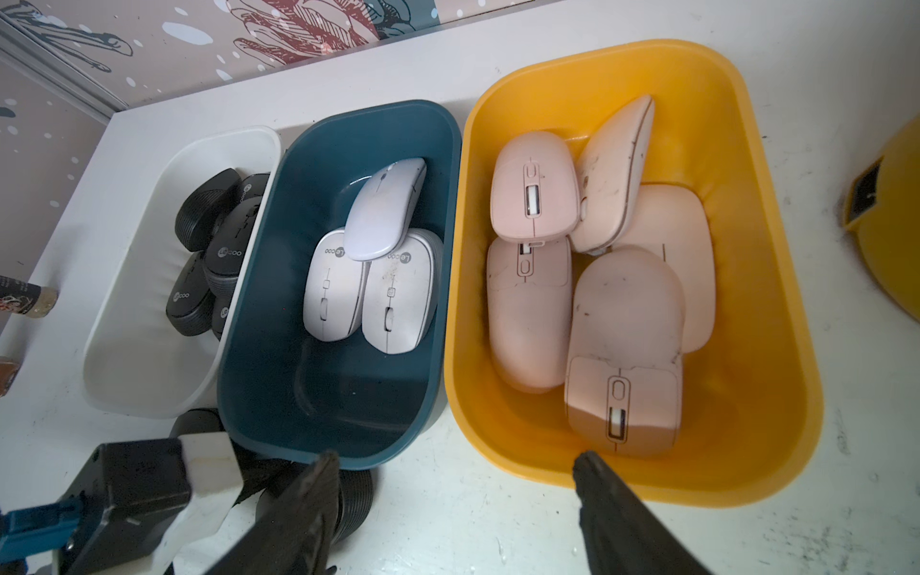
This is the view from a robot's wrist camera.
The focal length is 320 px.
In this shot, the vertical image direction of the black mouse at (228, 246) with respect to the yellow bin at (742, 450) is up.
The way the blue bin at (308, 396) must go, vertically in the frame, to land at the black mouse is up.
the depth move for the blue bin at (308, 396) to reach the yellow bin at (742, 450), relative to the camera, is closer
direction to move the yellow bin at (742, 450) to reach the black mouse, left or right: left
To reach the yellow bin at (742, 450), the blue bin at (308, 396) would have to move horizontally in the image, toward the right.
depth from camera, the yellow bin at (742, 450) vs the black mouse: closer
